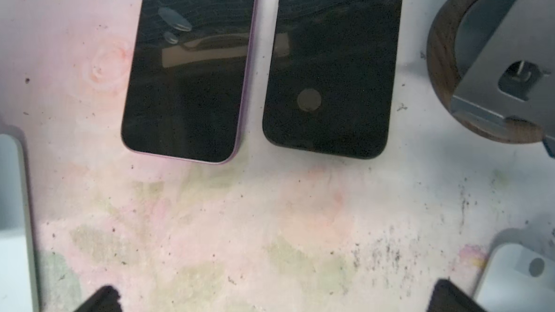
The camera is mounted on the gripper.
Camera view: the purple phone located at (197, 33) left or right of the gripper?
Answer:
left
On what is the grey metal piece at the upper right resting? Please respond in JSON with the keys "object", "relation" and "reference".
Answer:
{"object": "grey metal piece", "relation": "on", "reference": "round brown-rimmed object"}
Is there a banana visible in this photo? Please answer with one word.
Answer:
No
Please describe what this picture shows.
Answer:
The picture shows two dark-screened phones lying side by side on a pale, stained surface, with a grey metal piece over a round brown-rimmed object at the upper right and pale objects partly visible at the left edge and lower right corner.
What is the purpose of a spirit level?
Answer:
Checking whether a surface is level
